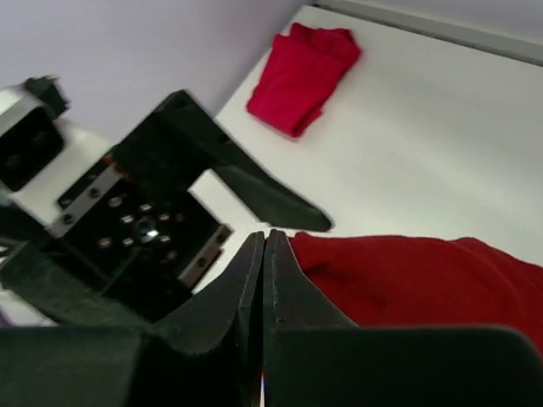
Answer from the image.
The spot at 396,129 sits 65.5 cm from the camera.
The z-distance from the camera to the spot at 351,18 is 81.4 cm.
The spot at 372,136 and the spot at 39,290 differ in depth, and the closer of them is the spot at 39,290.
The spot at 201,171 sits 29.7 cm from the camera.
The spot at 12,175 lies at roughly 24.5 cm from the camera.
The depth at the spot at 126,157 is 27.3 cm.
Between the spot at 372,136 and the spot at 39,290, the distance is 53.3 cm.
